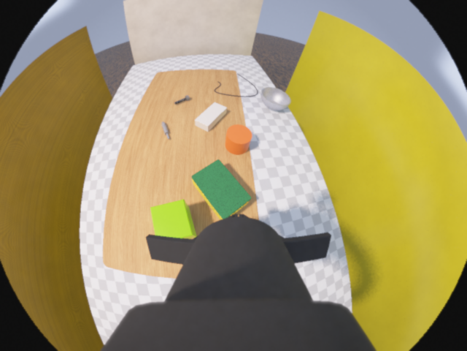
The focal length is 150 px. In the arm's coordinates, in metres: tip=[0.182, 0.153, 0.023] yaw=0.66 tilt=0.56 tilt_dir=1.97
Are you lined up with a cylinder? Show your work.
Cylinder: pixel (238, 139)
Where the gripper would land: (228, 227)
Gap right in the picture ~ 0.014 m
Gap up in the picture ~ 0.155 m
Picture right, in the arm's axes = (cos(yaw), sin(yaw)) = (cos(0.66), sin(0.66)) = (0.790, 0.613)
Picture up, in the arm's axes = (-sin(yaw), cos(yaw)) = (-0.613, 0.790)
Move = gap right * picture right + gap up * picture up = 0.014 * (0.790, 0.613) + 0.155 * (-0.613, 0.790) = (-0.084, 0.131) m
Goal = tip + move = (0.182, 0.153) + (-0.084, 0.131) = (0.098, 0.284) m
Distance to move = sqrt((-0.084)**2 + 0.131**2) = 0.156 m
Lined up (within 0.02 m)? 0.156 >= 0.02, so no
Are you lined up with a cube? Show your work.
Cube: pixel (173, 220)
Where the gripper would land: (228, 227)
Gap right in the picture ~ -0.081 m
Gap up in the picture ~ -0.002 m
Picture right, in the arm's axes = (cos(yaw), sin(yaw)) = (cos(0.66), sin(0.66)) = (0.790, 0.613)
Picture up, in the arm's axes = (-sin(yaw), cos(yaw)) = (-0.613, 0.790)
Move = gap right * picture right + gap up * picture up = -0.081 * (0.790, 0.613) + (-0.002) * (-0.613, 0.790) = (-0.063, -0.051) m
Goal = tip + move = (0.182, 0.153) + (-0.063, -0.051) = (0.119, 0.102) m
Distance to move = sqrt((-0.063)**2 + (-0.051)**2) = 0.081 m
Lined up (within 0.02 m)? 0.081 >= 0.02, so no
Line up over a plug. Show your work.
Plug: pixel (165, 129)
Where the gripper would land: (228, 227)
Gap right in the picture ~ -0.146 m
Gap up in the picture ~ 0.197 m
Picture right, in the arm's axes = (cos(yaw), sin(yaw)) = (cos(0.66), sin(0.66)) = (0.790, 0.613)
Picture up, in the arm's axes = (-sin(yaw), cos(yaw)) = (-0.613, 0.790)
Move = gap right * picture right + gap up * picture up = -0.146 * (0.790, 0.613) + 0.197 * (-0.613, 0.790) = (-0.236, 0.066) m
Goal = tip + move = (0.182, 0.153) + (-0.236, 0.066) = (-0.054, 0.219) m
Distance to move = sqrt((-0.236)**2 + 0.066**2) = 0.245 m
Lined up to begin with (within 0.02 m)? 0.245 >= 0.02, so no
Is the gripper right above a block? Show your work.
Block: pixel (210, 116)
Where the gripper would land: (228, 227)
Gap right in the picture ~ -0.046 m
Gap up in the picture ~ 0.233 m
Picture right, in the arm's axes = (cos(yaw), sin(yaw)) = (cos(0.66), sin(0.66)) = (0.790, 0.613)
Picture up, in the arm's axes = (-sin(yaw), cos(yaw)) = (-0.613, 0.790)
Move = gap right * picture right + gap up * picture up = -0.046 * (0.790, 0.613) + 0.233 * (-0.613, 0.790) = (-0.179, 0.156) m
Goal = tip + move = (0.182, 0.153) + (-0.179, 0.156) = (0.003, 0.309) m
Distance to move = sqrt((-0.179)**2 + 0.156**2) = 0.237 m
Lined up (within 0.02 m)? 0.237 >= 0.02, so no
